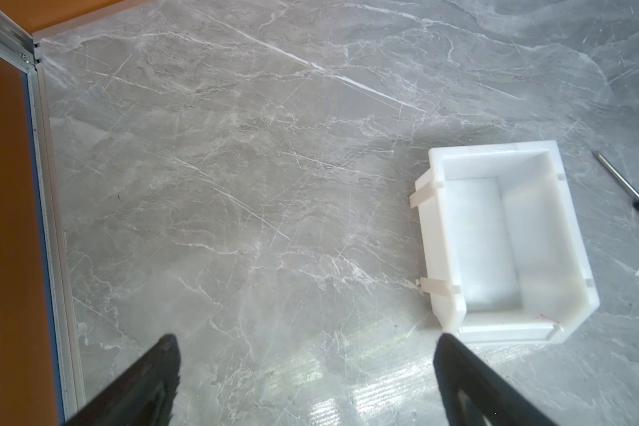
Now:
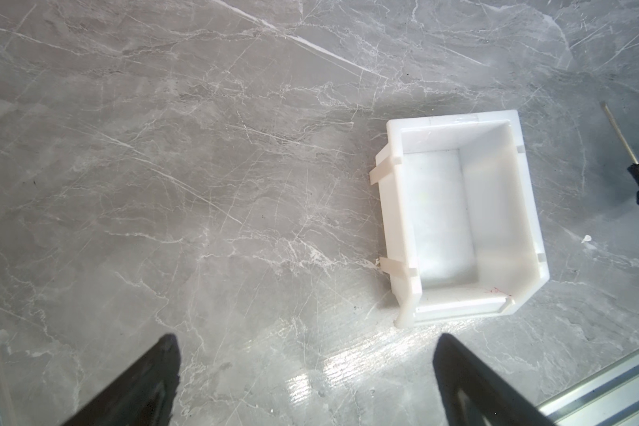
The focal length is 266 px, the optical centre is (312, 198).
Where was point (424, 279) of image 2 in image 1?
[466, 300]
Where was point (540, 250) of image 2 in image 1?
[587, 276]
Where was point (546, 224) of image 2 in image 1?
[594, 254]
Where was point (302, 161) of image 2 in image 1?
[345, 184]
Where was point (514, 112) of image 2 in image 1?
[553, 142]
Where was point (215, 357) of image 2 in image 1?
[261, 364]
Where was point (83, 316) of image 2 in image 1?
[148, 316]
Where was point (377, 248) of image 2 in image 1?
[417, 269]
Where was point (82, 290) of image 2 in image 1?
[149, 292]
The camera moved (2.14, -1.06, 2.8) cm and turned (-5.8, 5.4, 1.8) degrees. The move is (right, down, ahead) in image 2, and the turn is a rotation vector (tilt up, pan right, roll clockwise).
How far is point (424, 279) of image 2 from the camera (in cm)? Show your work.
Match in image 1: (466, 300)
Lens distortion: small, but non-square pixels can throw off triangulation
Depth ~ 29.1 cm
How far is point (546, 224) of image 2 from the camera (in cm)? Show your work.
Match in image 1: (594, 254)
Lens distortion: small
With the camera's turn undone = (594, 254) rotated by (5.8, -5.4, -1.8) degrees = (543, 215)
Parallax in y = 215 - 224 = -9 px, too small to triangulate
Depth ~ 30.2 cm
